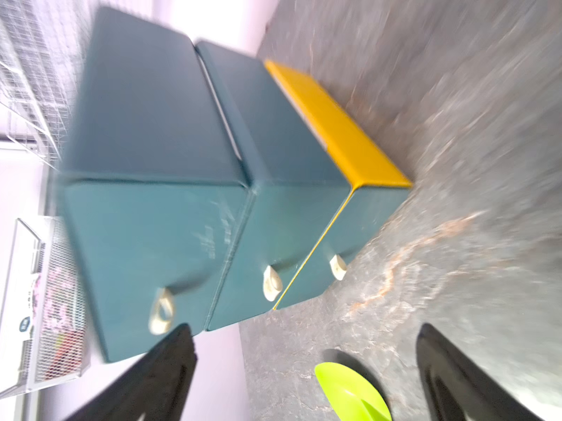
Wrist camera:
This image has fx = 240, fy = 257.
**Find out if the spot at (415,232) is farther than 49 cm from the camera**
no

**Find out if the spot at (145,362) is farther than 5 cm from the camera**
yes

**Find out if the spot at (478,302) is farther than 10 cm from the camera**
yes

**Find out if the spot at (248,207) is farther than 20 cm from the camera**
no

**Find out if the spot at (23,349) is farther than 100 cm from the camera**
no

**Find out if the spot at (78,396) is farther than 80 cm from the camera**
no

